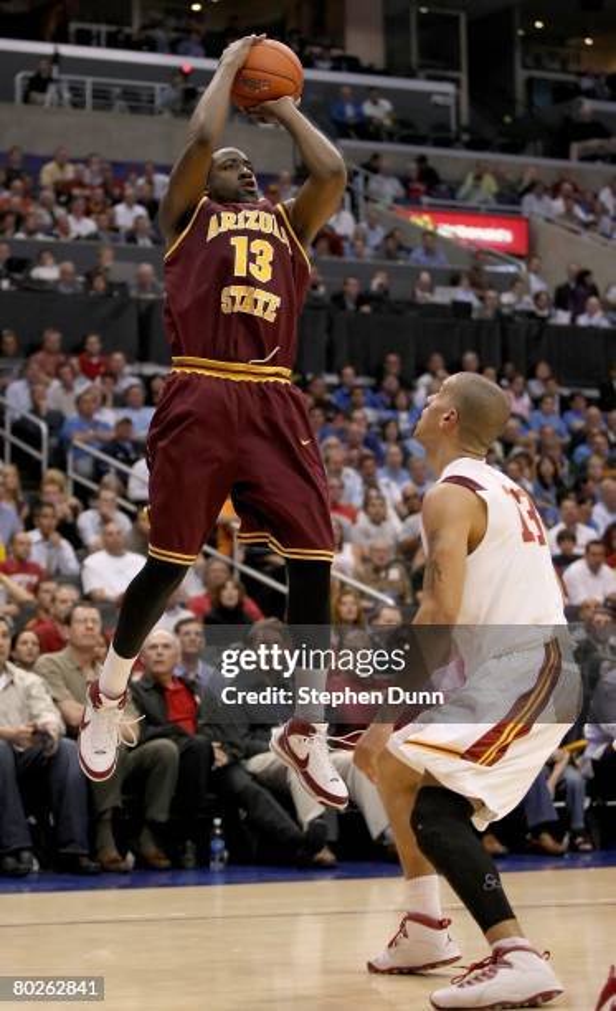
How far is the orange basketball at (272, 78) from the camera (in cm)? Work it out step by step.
Edge pixels: (233, 81), (304, 81)
Physical span ≈ 23.4 cm
Apparent span = 304 - 233 = 71 px
Focal length ≈ 1750 px
Distance = focal length × physical span / apparent span = 1750 × 23.4 / 71 = 576.8 cm
